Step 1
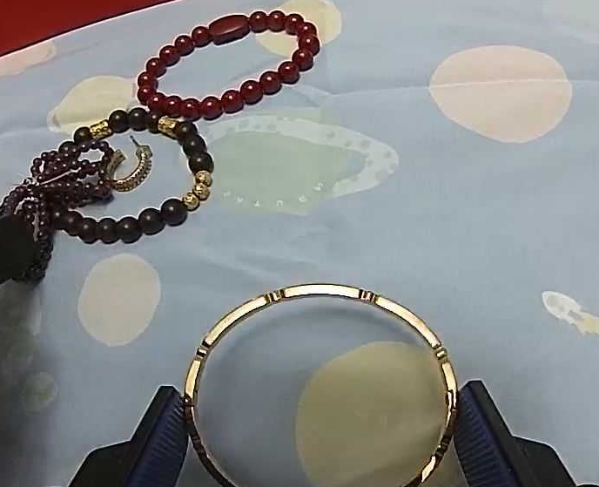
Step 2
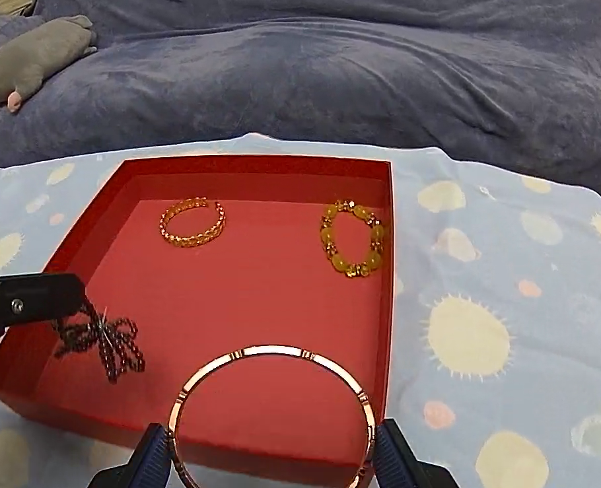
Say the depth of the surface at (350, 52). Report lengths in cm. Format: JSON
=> {"estimate_cm": 81.5}
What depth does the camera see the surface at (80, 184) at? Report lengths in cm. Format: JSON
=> {"estimate_cm": 43.4}
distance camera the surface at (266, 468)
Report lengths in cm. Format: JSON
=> {"estimate_cm": 17.6}
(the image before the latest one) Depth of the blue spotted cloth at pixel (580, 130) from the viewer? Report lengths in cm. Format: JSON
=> {"estimate_cm": 15.5}
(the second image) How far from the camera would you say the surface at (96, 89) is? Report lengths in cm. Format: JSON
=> {"estimate_cm": 86.8}
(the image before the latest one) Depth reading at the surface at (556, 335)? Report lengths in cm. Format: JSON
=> {"estimate_cm": 12.8}
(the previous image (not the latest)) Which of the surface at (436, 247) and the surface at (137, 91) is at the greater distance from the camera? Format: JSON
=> {"estimate": "surface at (137, 91)"}
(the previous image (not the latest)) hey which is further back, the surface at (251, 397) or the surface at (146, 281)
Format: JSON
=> {"estimate": "surface at (146, 281)"}
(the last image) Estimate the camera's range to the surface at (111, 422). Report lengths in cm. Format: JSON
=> {"estimate_cm": 17.0}
